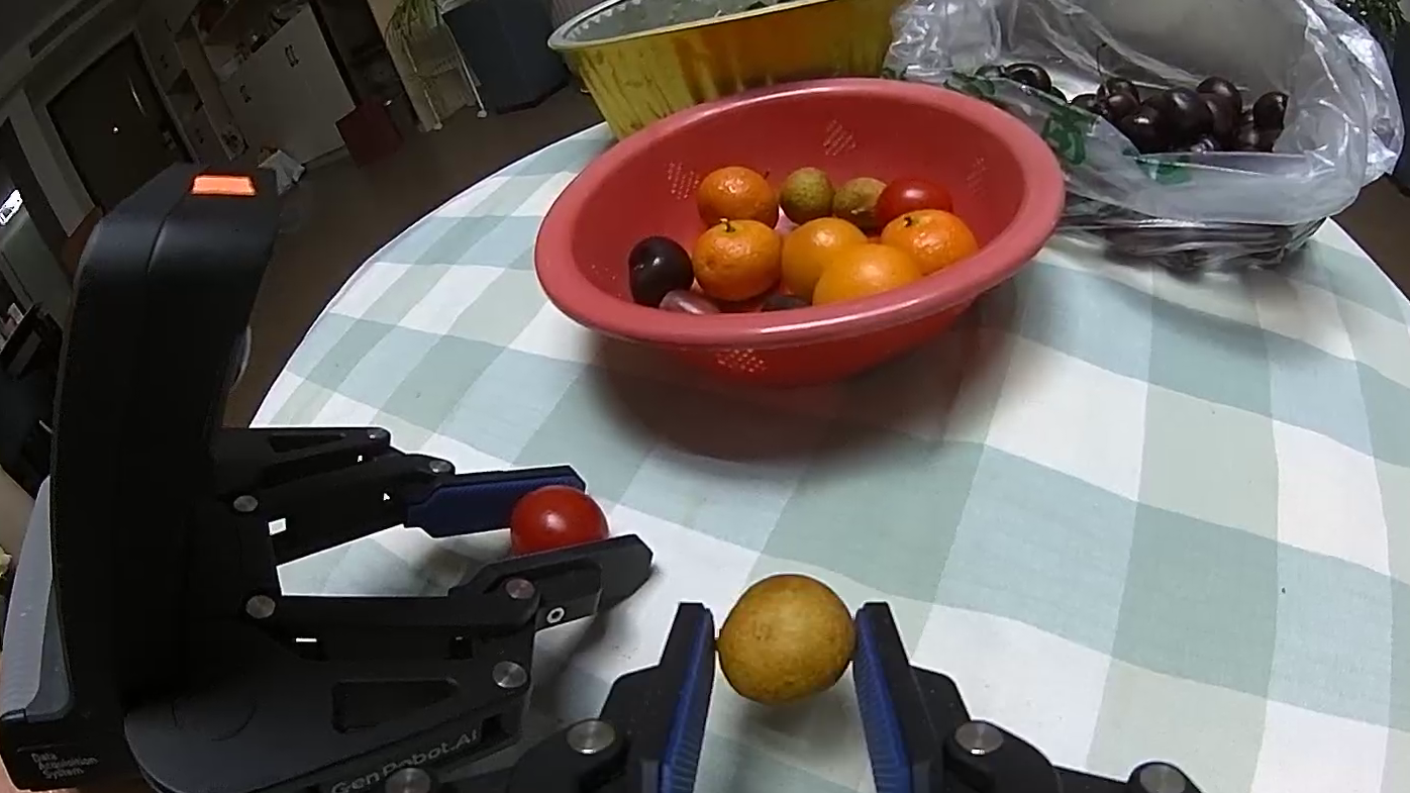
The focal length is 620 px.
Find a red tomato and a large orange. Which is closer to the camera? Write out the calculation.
Red tomato: pixel (551, 518), depth ≈ 16.8 cm
Large orange: pixel (815, 244), depth ≈ 21.5 cm
Depths: 16.8 < 21.5
Closer: red tomato
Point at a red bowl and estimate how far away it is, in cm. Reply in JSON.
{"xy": [842, 125], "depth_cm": 26.8}
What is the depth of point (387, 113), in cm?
212.5
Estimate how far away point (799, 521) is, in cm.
18.7
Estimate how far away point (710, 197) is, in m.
0.255
